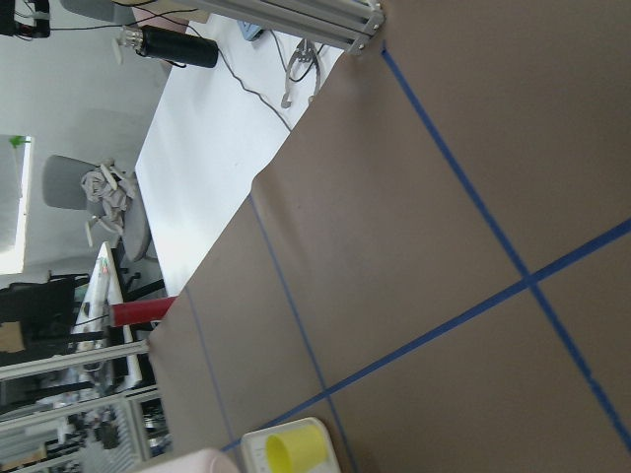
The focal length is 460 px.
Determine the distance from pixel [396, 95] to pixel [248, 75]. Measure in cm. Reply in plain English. Measured in 3D, the distance from pixel [396, 95] to pixel [248, 75] is 57.9 centimeters.
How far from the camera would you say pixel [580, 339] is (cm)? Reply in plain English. The estimated depth of pixel [580, 339] from the camera is 43.0 centimeters.
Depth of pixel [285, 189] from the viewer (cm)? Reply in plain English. The camera is separated from pixel [285, 189] by 79.6 centimeters.
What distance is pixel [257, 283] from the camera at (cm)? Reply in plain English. Pixel [257, 283] lies at roughly 88.7 centimeters from the camera.
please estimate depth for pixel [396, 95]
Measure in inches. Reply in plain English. From the lens, pixel [396, 95] is about 23.2 inches away.
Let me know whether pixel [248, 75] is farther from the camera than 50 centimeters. Yes
